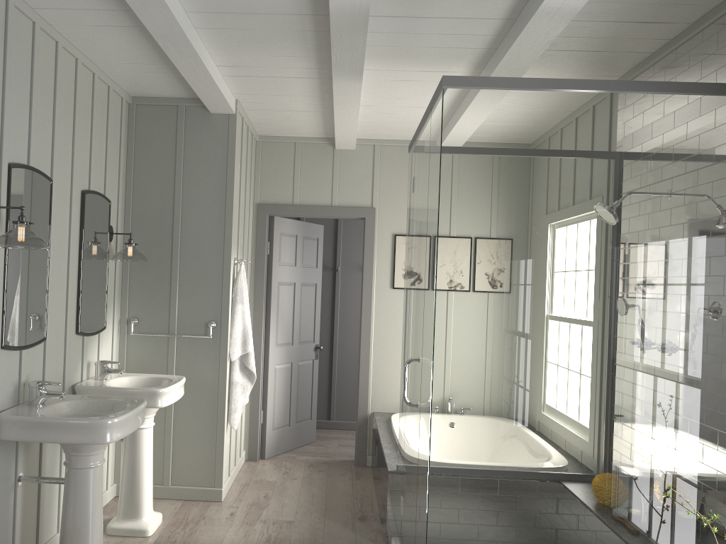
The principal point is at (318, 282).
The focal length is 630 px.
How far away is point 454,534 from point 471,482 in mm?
212

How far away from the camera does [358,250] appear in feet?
21.8

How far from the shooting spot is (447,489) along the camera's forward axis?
2.44 m

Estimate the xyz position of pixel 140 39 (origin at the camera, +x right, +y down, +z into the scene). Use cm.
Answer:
(-94, -127, 329)

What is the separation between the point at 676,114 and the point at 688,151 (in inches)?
6.0

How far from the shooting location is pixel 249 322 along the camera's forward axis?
451cm

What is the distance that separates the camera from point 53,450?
3397 millimetres

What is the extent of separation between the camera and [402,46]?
10.7 ft

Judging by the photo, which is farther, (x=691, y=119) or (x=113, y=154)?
(x=113, y=154)

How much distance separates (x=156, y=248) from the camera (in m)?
4.36

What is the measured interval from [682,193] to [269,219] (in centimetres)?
353

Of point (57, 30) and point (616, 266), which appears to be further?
point (57, 30)

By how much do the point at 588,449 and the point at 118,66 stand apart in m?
3.23

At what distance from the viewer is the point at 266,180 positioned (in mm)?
5362

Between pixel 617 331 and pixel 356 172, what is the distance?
324 cm

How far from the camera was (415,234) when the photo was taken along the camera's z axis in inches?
126

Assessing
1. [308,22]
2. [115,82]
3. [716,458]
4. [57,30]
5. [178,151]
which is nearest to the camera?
[716,458]

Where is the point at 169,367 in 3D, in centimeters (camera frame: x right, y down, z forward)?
(-103, 59, 434)

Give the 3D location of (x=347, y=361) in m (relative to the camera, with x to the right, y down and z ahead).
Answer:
(0.29, 0.85, 6.63)

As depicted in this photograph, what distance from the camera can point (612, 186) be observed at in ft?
7.94

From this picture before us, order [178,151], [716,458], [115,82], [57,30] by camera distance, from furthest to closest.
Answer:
[178,151]
[115,82]
[57,30]
[716,458]

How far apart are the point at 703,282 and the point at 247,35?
2.36 m
